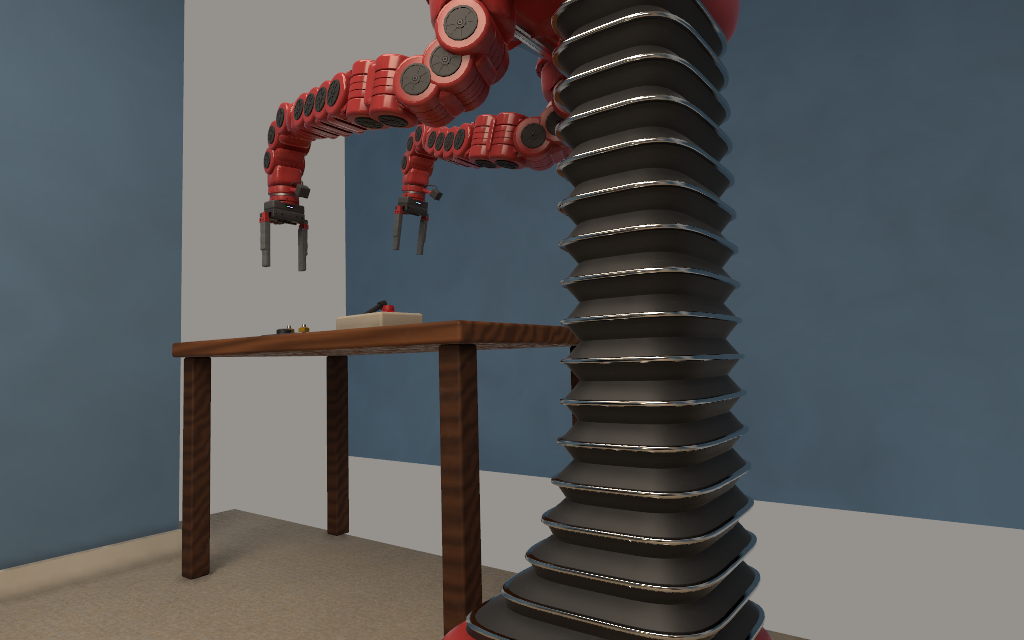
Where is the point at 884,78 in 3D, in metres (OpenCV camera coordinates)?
(1.614, -1.046, 2.633)

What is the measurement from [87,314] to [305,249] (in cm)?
119.9

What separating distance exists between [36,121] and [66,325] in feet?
2.228

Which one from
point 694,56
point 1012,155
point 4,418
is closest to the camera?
point 694,56

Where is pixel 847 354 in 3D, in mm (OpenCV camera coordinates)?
(1477, 152, 2675)

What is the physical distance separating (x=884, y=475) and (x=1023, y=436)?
501 mm

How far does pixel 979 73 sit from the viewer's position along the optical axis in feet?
7.999

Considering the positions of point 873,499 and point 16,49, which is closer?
point 16,49

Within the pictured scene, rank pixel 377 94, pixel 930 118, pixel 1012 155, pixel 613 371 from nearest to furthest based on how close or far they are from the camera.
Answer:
1. pixel 613 371
2. pixel 377 94
3. pixel 1012 155
4. pixel 930 118

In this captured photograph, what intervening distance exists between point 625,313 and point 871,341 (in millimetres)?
2267

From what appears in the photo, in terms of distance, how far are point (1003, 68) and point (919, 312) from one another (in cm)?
99.9

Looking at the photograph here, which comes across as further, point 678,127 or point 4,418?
point 4,418

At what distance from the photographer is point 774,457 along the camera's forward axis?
9.305 feet

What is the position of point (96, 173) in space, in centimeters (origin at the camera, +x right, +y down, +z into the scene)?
(-146.3, -51.6, 214.0)

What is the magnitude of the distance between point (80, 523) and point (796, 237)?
120.67 inches

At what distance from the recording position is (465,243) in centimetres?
401.5

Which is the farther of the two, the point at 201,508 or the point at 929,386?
the point at 929,386

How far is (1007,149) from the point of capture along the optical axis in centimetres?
237.7

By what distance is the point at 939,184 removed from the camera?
2.502m

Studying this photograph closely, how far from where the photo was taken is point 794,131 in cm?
284.0

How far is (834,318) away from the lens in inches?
106.73

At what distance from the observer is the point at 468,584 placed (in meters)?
1.315

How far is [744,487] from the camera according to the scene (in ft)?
9.548
